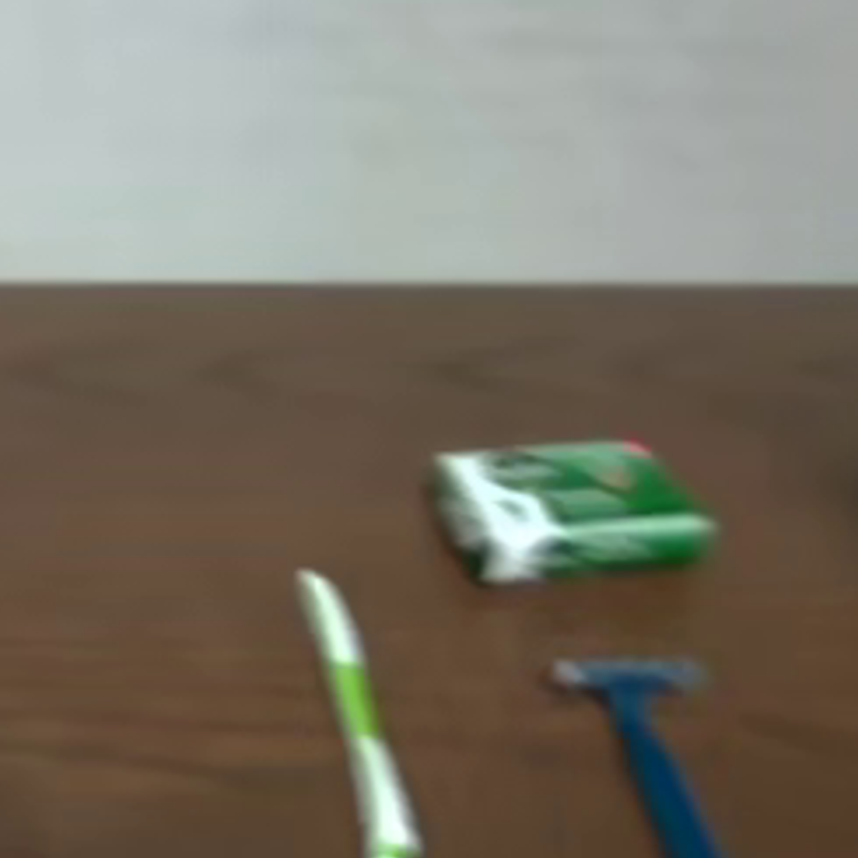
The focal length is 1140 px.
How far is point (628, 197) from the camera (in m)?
0.641
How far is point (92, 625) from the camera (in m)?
0.376
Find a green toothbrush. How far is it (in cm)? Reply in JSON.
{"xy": [379, 800], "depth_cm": 30.9}
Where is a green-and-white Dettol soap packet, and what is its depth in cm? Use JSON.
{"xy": [569, 509], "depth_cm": 40.8}
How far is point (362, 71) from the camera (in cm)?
58.2
